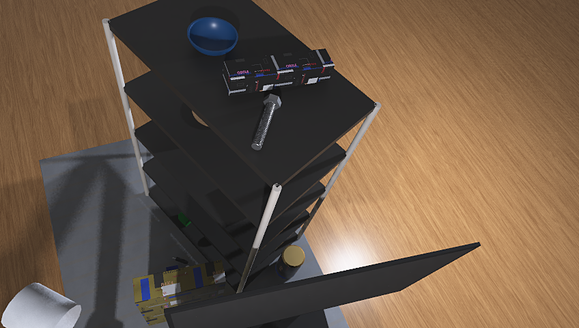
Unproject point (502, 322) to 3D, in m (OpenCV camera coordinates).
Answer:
(1.028, 0.768, 1.905)

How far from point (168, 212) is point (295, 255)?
0.414 metres

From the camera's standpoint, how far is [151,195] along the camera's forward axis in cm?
122.0

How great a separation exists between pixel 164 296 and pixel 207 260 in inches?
12.93

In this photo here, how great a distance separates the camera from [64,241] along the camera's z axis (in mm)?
1114

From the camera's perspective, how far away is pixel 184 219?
1164 mm

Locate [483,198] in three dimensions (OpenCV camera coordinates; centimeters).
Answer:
(112.1, 19.9, 227.5)

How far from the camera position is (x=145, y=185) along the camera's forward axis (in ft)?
3.845

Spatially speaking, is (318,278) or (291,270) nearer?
(318,278)

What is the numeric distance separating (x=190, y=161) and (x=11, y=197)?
1303mm

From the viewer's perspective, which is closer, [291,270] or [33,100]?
[291,270]

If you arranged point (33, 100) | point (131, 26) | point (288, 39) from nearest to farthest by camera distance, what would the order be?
point (131, 26), point (288, 39), point (33, 100)

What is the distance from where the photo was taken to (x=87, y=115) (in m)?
2.047

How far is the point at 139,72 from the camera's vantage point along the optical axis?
2258 millimetres

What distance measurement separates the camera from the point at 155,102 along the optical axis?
809 mm

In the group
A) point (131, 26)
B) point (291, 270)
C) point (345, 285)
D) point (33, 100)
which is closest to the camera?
point (131, 26)

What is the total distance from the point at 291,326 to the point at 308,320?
0.167 feet

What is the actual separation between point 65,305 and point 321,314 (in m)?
0.797

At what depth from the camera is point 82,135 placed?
198.2 centimetres

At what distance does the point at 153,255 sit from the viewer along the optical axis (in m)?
1.141

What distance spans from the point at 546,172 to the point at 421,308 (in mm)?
1327

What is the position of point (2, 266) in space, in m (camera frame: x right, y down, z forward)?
(-1.171, 0.419, 1.607)
